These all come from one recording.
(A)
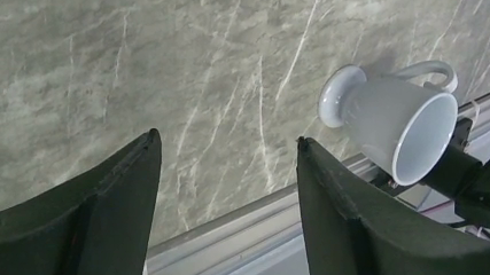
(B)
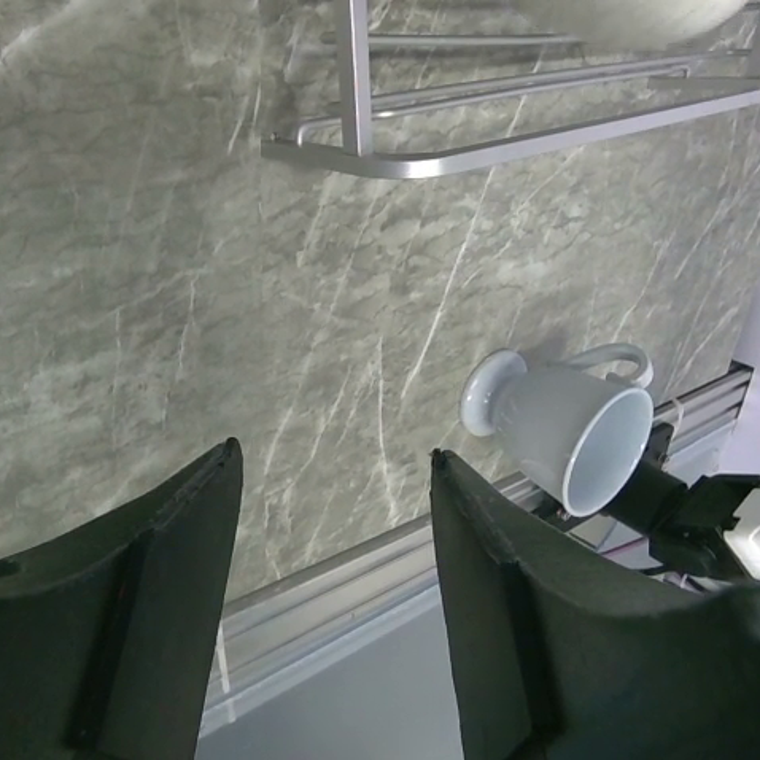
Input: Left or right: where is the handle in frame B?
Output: right
